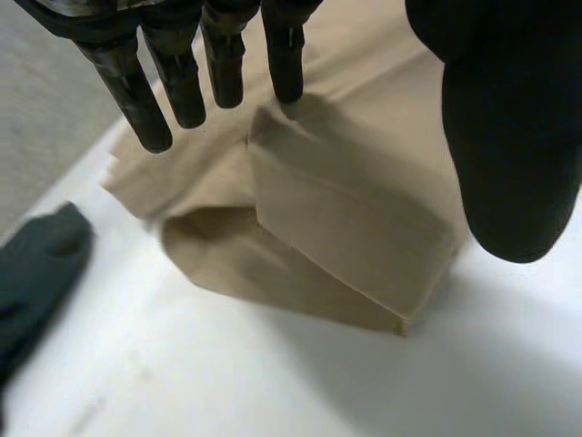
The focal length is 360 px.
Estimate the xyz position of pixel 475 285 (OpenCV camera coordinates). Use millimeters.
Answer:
(78, 27, 152)

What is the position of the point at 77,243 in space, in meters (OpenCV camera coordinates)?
(-0.214, 0.022, 0.354)

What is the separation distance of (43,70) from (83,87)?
0.063 metres

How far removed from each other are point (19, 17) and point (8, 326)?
1.813 feet

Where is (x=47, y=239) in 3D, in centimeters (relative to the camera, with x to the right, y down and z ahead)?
(-22.8, 1.7, 33.1)

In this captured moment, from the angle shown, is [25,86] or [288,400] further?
[25,86]

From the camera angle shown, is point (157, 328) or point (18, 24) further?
point (18, 24)

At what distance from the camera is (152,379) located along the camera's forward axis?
0.213m

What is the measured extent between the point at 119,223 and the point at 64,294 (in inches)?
3.33

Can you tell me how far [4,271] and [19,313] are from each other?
48mm

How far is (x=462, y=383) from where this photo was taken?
0.133m

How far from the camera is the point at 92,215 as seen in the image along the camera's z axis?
0.433m

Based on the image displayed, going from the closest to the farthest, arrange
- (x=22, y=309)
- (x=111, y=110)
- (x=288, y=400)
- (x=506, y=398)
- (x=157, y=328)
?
(x=506, y=398) < (x=288, y=400) < (x=157, y=328) < (x=22, y=309) < (x=111, y=110)

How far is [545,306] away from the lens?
135mm

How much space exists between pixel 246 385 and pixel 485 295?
0.390 feet

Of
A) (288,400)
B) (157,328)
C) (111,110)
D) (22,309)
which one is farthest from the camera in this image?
(111,110)

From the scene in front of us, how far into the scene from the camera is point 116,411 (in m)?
0.213

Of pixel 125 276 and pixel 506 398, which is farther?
pixel 125 276

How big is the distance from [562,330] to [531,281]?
0.067 feet

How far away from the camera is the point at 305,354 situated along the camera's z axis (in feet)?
0.563

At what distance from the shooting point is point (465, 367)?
13.6 cm

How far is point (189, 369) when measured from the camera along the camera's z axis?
203 mm

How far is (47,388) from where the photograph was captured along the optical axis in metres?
0.260
